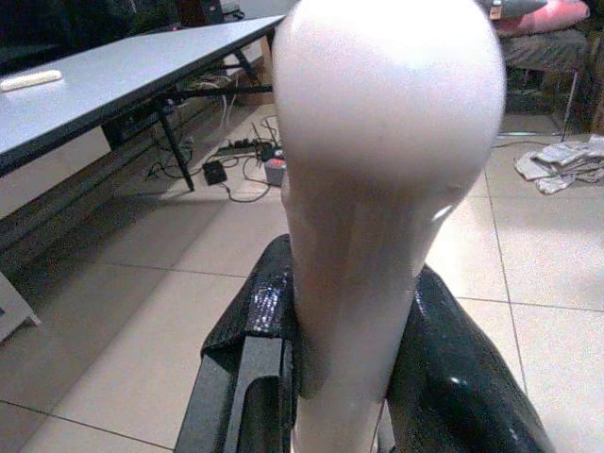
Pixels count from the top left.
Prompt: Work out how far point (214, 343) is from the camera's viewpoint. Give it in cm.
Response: Approx. 6.3 centimetres

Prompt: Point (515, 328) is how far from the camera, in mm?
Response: Approx. 910 millimetres

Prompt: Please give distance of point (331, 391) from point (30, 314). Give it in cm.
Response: Approx. 137.9 centimetres

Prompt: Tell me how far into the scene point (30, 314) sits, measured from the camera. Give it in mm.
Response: Approx. 1151 millimetres

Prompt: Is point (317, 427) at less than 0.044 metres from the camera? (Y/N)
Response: N

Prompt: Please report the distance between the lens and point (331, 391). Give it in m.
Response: Approx. 0.072 metres

